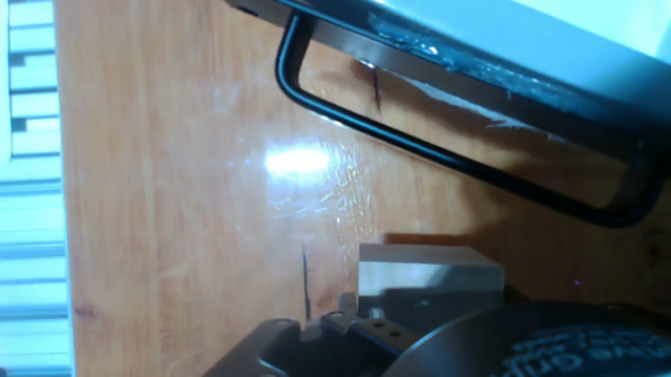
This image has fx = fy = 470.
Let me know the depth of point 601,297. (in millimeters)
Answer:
313 mm
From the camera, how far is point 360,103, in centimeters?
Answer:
32 cm
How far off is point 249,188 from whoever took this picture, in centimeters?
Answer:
33 cm
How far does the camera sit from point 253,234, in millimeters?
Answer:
330 mm
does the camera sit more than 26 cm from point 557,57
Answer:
no
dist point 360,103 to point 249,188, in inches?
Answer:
4 in
